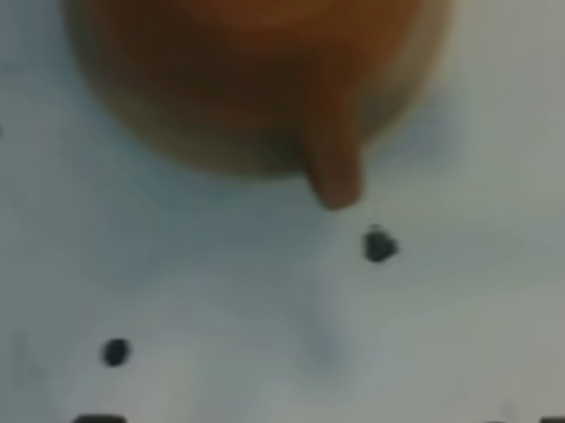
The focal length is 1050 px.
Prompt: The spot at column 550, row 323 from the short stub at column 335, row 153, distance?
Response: 9 cm

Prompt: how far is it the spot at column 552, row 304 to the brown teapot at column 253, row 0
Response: 12 cm

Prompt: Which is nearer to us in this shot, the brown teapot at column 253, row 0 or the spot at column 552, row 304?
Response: The brown teapot at column 253, row 0

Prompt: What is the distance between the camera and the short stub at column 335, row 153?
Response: 25 cm

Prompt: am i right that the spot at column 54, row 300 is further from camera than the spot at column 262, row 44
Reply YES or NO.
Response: YES

